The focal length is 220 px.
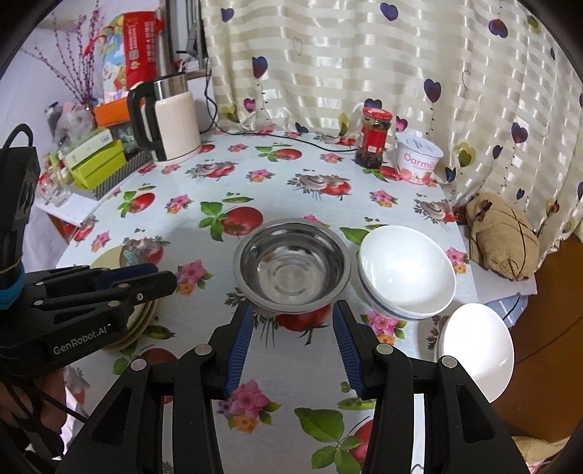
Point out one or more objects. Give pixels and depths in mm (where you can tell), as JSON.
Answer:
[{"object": "kettle", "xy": [171, 117], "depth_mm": 409}, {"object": "white dish", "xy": [477, 350]}, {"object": "red-lidded jar", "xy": [375, 139], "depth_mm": 409}, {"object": "yogurt tub", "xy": [419, 160], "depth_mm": 386}, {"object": "steel bowl", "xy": [292, 264], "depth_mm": 287}]

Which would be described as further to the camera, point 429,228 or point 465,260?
point 429,228

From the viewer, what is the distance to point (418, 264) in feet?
0.746

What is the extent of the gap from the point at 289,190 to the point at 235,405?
13.52 inches

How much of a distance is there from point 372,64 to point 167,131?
1.684ft

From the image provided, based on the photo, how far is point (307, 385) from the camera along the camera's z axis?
0.190 m

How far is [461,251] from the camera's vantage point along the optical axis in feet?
0.962

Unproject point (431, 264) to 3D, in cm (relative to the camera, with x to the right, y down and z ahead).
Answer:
(15.9, 1.9, 21.8)

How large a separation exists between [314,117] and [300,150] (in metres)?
0.128

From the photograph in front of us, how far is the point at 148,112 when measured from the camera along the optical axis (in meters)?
0.376

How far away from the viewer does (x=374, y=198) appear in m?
0.387

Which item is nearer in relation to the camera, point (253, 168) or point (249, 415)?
point (249, 415)

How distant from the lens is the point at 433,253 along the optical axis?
217 mm

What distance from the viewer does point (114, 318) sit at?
79 millimetres

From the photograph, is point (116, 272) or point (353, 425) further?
point (353, 425)

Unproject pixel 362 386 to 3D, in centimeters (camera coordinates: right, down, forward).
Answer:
(2.5, 4.9, 6.5)

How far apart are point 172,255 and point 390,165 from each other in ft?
1.668

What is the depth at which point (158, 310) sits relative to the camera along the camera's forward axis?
23.9cm
